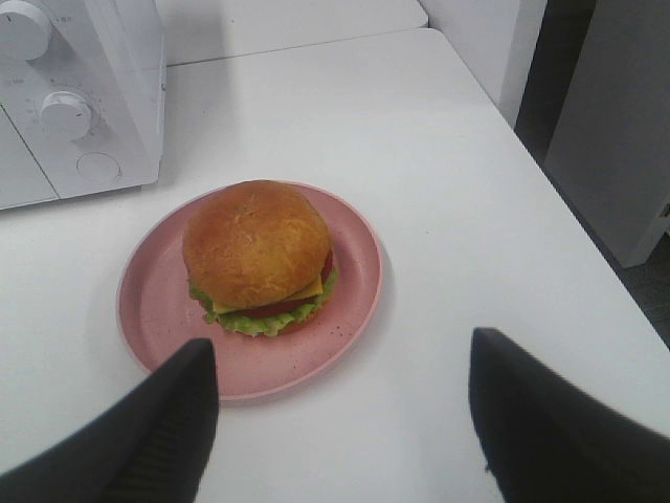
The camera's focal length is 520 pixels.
Prompt: What's the depth of point 487,74 in this frame in centimeters? Roughly is fine.
Response: 60 centimeters

Prompt: Can you estimate how far point 203,51 is from point 487,74 in centimeters? Roughly is fine.
Response: 36 centimeters

Prompt: Range to point 324,201 in centimeters? Roughly is fine.
Response: 46 centimeters

